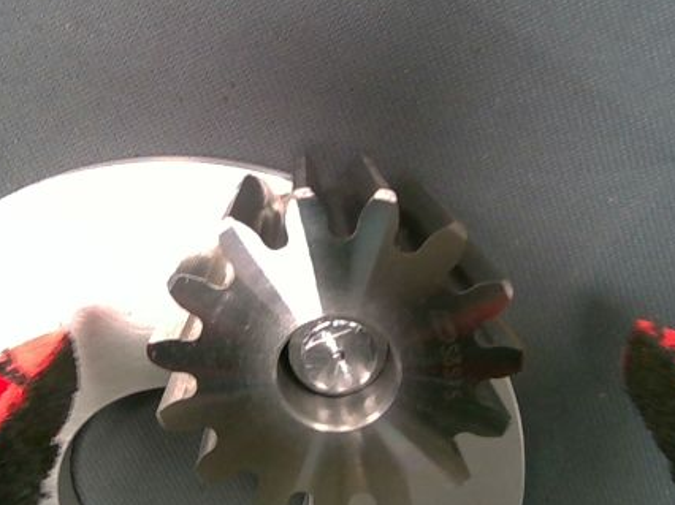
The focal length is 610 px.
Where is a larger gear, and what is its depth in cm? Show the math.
Pixel: (338, 353)
Opposite edges: (209, 254), (455, 441)
Span in the image = √((455 - 209)² + (441 - 254)²) = 309 px
True span ≈ 4.2 cm
Distance = focal length × true span / span in the image = 610 × 4.2 / 309 = 8.3 cm
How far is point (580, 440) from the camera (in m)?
0.128
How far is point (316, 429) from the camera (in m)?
0.081
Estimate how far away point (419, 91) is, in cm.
10.9
